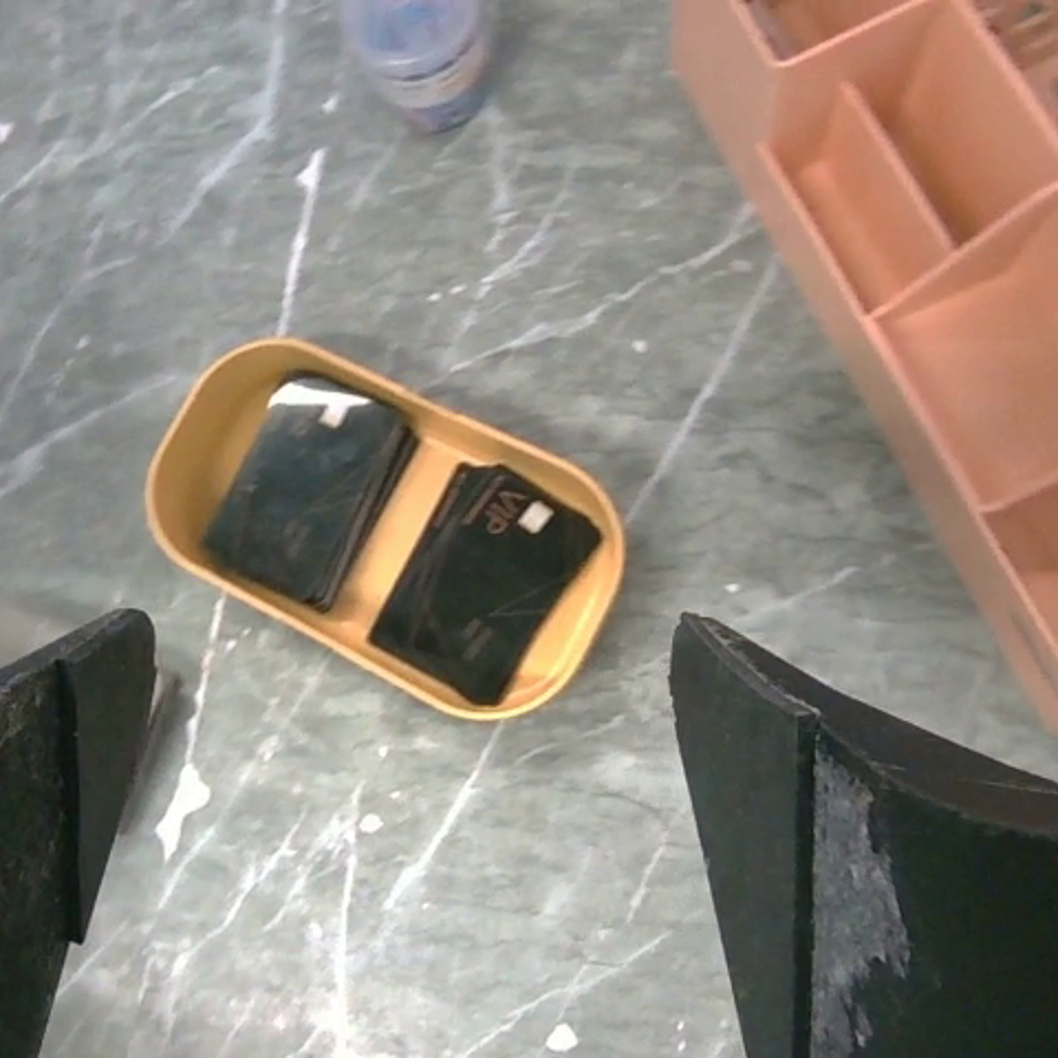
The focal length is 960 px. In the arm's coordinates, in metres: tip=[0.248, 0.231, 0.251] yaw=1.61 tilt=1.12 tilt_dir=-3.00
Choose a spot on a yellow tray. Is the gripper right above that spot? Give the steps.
Yellow tray: at (225, 406)
Going straight down, the gripper lands at: (566, 714)
Gap right in the picture ≈ -0.136 m
Gap up in the picture ≈ 0.127 m
Picture right, in the arm's axes = (cos(yaw), sin(yaw)) = (cos(1.61), sin(1.61)) = (-0.039, 0.999)
Picture up, in the arm's axes = (-sin(yaw), cos(yaw)) = (-0.999, -0.039)
Move = gap right × picture right + gap up × picture up = -0.136 × (-0.039, 0.999) + 0.127 × (-0.999, -0.039) = (-0.122, -0.141) m
Target = tip + move = (0.248, 0.231) + (-0.122, -0.141) = (0.126, 0.090) m
Length of the move = √((-0.122)² + (-0.141)²) = 0.186 m
Lined up (within 0.02 m)? 0.186 ≥ 0.02, so no
